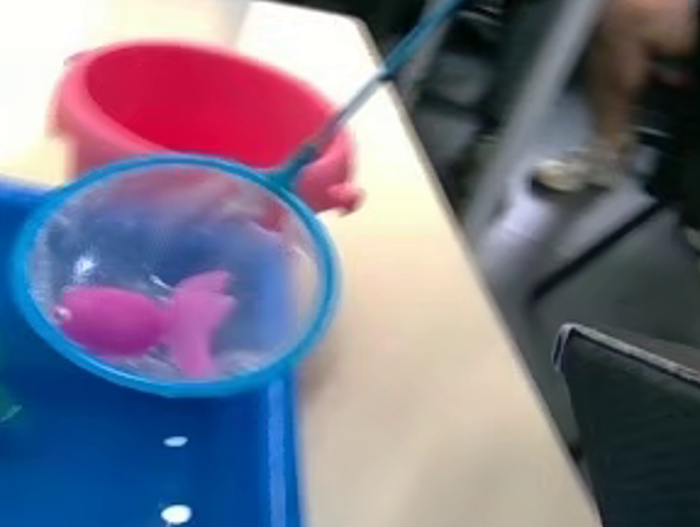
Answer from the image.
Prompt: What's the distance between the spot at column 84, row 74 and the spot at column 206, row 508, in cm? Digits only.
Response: 16.4

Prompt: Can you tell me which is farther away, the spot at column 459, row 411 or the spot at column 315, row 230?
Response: spot at column 459, row 411

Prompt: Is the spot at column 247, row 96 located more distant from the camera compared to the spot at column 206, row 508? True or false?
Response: true

